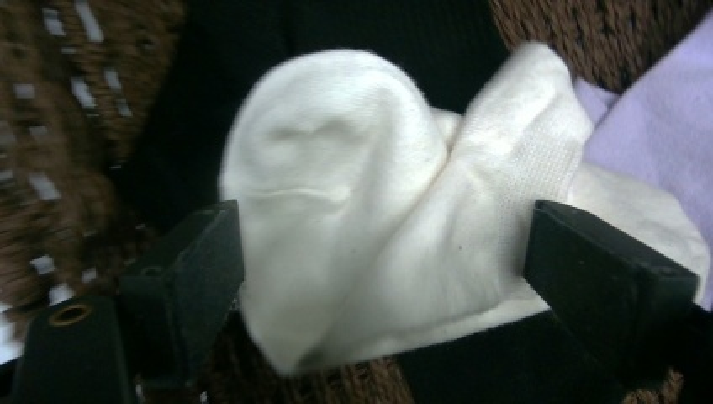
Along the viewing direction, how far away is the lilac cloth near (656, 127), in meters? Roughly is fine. about 0.13 meters
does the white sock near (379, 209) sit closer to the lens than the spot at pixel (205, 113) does yes
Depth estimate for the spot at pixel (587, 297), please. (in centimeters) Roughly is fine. about 7 centimeters
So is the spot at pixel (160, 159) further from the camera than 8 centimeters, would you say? yes
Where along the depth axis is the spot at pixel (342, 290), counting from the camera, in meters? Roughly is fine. about 0.10 meters
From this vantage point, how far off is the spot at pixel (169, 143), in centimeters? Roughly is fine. about 12 centimeters
